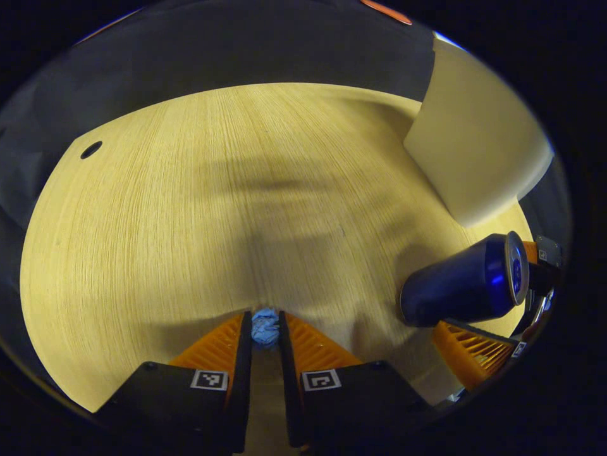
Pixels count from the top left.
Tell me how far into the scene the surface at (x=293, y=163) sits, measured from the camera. 22.8 cm
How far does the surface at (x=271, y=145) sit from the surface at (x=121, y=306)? 27.4 cm
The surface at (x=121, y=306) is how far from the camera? 12.1 cm
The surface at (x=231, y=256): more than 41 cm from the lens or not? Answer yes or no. no
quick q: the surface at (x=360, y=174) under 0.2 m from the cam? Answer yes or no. no
